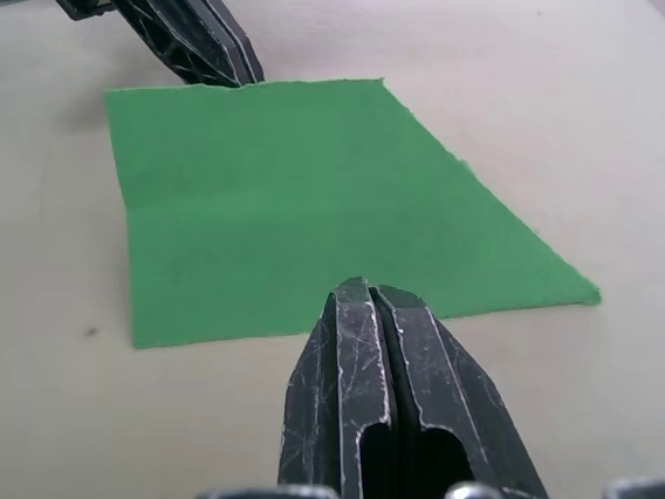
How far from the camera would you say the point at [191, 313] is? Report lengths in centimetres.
13.7

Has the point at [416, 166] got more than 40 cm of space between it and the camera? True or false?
false

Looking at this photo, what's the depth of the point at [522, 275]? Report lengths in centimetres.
15.5

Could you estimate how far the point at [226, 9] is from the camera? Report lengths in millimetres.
168

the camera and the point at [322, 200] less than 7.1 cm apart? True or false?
false

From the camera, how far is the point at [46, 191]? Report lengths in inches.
6.4

